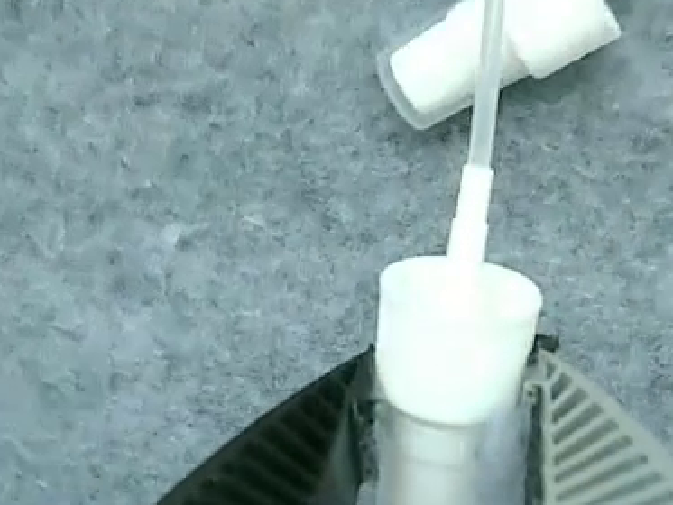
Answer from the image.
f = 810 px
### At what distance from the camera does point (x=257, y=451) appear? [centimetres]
Depth: 11.0 cm.

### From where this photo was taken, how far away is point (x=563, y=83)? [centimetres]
Maybe 15.6 cm.

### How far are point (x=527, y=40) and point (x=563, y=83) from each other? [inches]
About 1.0 in apart.

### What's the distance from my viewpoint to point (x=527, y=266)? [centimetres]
17.0 cm.

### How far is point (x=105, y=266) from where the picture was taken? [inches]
The camera is 7.3 in from point (x=105, y=266).

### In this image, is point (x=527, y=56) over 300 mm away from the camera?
No.

